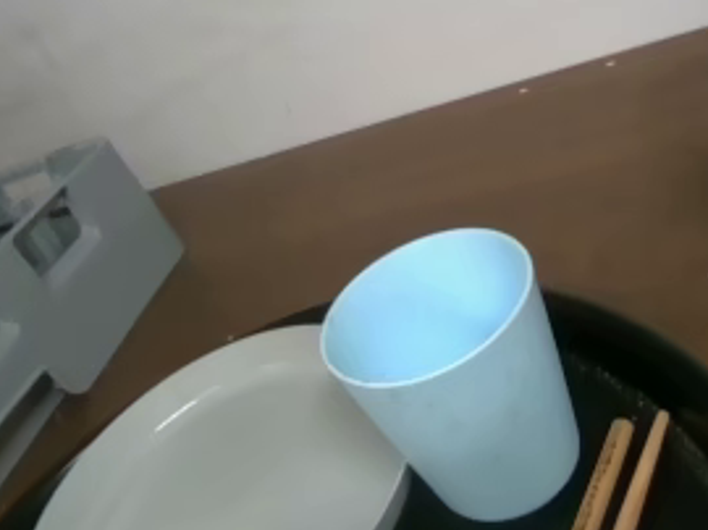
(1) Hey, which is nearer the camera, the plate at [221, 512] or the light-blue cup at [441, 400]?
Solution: the light-blue cup
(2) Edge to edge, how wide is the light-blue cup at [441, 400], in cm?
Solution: 6.6 centimeters
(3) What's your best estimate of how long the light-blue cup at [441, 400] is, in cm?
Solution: 10.2 centimeters
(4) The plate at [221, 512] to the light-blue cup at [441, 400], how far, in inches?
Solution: 6.3 inches
